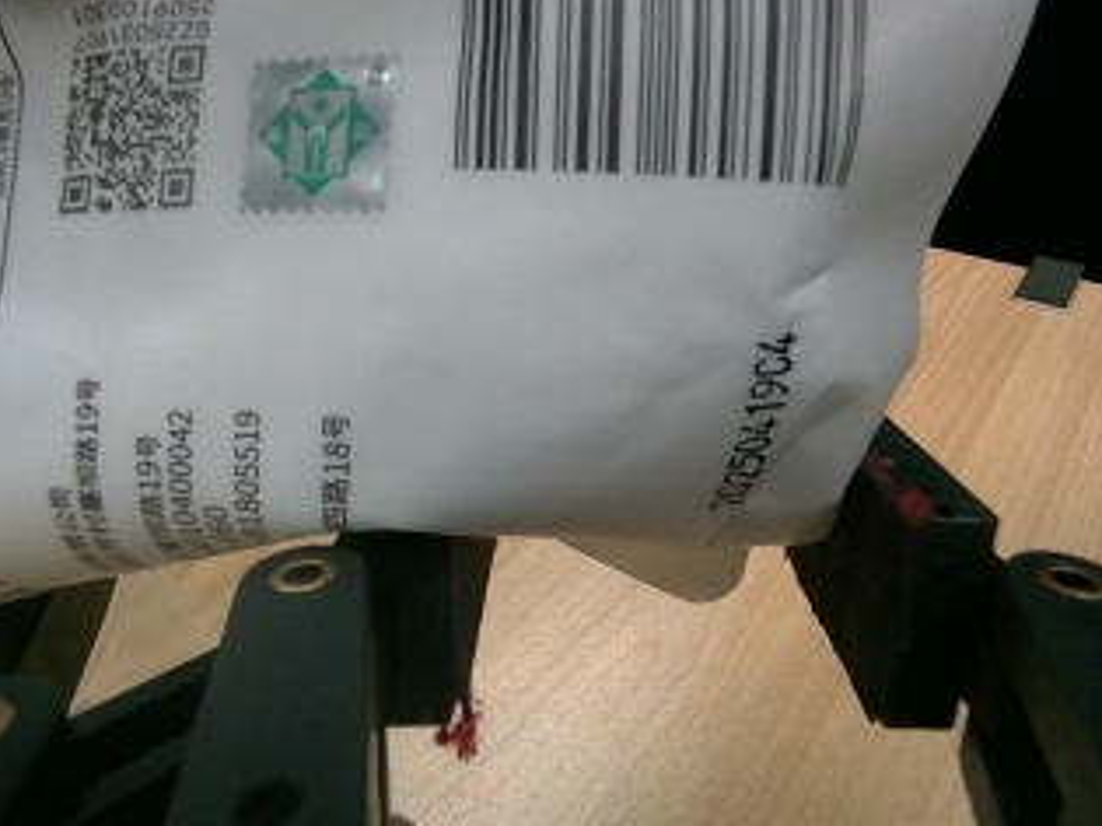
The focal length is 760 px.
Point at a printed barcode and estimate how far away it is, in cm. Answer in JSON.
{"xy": [634, 82], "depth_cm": 5.5}
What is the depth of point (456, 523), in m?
0.06
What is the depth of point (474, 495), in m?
0.06
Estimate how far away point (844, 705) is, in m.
0.18
